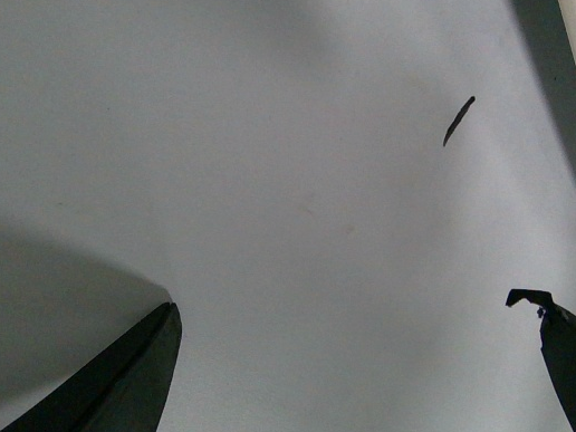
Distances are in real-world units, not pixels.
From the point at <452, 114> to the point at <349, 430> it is 0.113 m.
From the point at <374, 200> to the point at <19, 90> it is 0.093 m.
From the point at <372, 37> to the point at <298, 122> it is 0.033 m.
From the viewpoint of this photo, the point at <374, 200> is 0.134 m away.
